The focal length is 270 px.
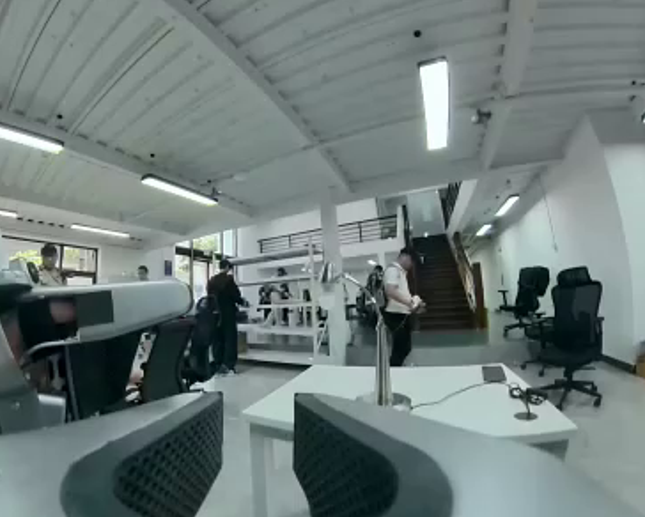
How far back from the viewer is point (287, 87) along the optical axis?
215.3 cm

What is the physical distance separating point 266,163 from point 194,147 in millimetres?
976

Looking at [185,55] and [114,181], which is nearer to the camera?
[185,55]

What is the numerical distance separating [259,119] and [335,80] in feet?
2.855

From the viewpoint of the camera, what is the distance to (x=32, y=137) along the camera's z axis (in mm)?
1302

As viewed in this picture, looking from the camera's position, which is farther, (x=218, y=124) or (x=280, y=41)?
(x=218, y=124)

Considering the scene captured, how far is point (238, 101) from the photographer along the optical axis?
2.211 metres

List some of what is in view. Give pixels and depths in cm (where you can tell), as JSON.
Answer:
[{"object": "table", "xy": [459, 408]}, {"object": "lamp stem", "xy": [383, 354], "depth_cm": 69.2}]

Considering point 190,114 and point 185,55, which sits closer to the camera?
point 185,55

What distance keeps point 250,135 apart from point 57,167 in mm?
2600

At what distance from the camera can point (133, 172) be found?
2664mm

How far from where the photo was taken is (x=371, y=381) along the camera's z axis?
1038 millimetres

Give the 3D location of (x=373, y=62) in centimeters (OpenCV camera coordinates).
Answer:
(48.4, -161.0, 198.6)

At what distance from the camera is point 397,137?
3.159 metres

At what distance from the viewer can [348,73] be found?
2.078m

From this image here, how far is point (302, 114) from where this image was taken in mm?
2556

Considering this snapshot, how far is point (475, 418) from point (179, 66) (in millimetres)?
2635

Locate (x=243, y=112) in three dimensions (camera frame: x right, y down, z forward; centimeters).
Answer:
(-72.7, -145.9, 237.3)
